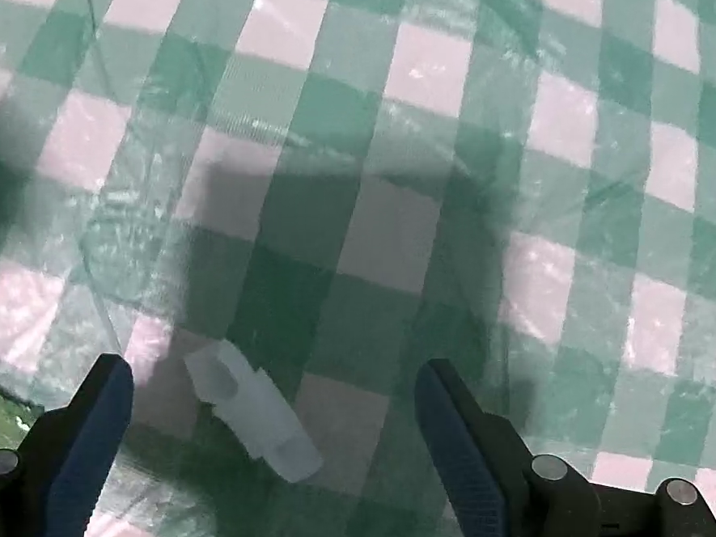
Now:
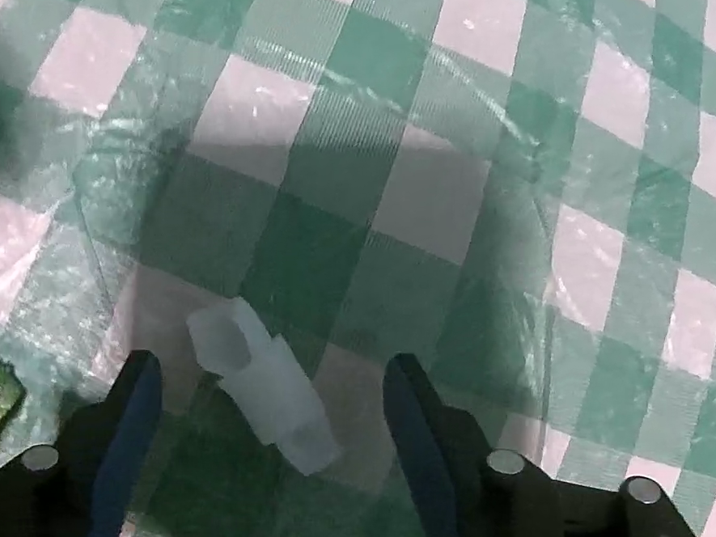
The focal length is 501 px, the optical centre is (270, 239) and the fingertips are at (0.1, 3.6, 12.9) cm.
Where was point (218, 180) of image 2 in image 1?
[202, 240]
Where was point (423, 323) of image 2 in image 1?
[388, 346]
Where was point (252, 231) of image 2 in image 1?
[234, 282]
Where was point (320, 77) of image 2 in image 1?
[285, 140]
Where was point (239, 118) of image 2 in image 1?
[216, 184]
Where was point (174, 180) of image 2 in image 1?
[165, 243]
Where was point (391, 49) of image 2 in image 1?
[346, 107]
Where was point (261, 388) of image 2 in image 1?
[248, 412]
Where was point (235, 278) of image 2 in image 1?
[223, 323]
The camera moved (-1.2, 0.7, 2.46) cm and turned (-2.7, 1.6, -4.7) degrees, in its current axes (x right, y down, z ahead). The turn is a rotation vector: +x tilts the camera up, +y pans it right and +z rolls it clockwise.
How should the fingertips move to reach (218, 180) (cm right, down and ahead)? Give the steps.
In image 1: (202, 240)
Lens distortion: small
With the camera's turn undone = (202, 240) rotated by (2.7, -1.6, 4.7) degrees = (189, 210)
Shift in y = 210 - 180 = 30 px
Pixels from centre = 210 - 239 = -29 px
Depth = (focal length · move down - pixels from centre · move ahead) / shift = (501 · 0.7 - (-29) · 2.46) / 30 = (350.7 - (-71.34)) / 30 = 422.04 / 30 = 14.1 cm
Right of the camera = (x - centre x) · depth / focal length = (218 - 270) · 14.1 / 501 = -1.5 cm
Down from the camera = (y - centre y) · depth / focal length = (180 - 239) · 14.1 / 501 = -1.7 cm
From the fingertips = (right, down, depth) - fingertips = (-1.5, -1.7, 14.1) - (0.1, 3.6, 12.9) = (-1.6, -5.3, 1.2) cm
Between the fingers? no
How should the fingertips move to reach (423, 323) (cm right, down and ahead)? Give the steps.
In image 1: (388, 346)
Lens distortion: small
With the camera's turn undone = (388, 346) rotated by (2.7, -1.6, 4.7) degrees = (364, 330)
Shift in x = 364 - 423 = -59 px
Pixels from centre = 364 - 270 = 94 px
Depth = (focal length · move right - pixels from centre · move ahead) / shift = (501 · (-1.2) - 94 · 2.46) / (-59) = (-601.2 - 231.24) / (-59) = -832.44 / (-59) = 14.1 cm
Right of the camera ≈ 4.5 cm
Down from the camera ≈ 2.5 cm
From the fingertips = (right, down, depth) - fingertips = (4.5, 2.5, 14.1) - (0.1, 3.6, 12.9) = (4.4, -1.1, 1.2) cm
Between the fingers? maybe
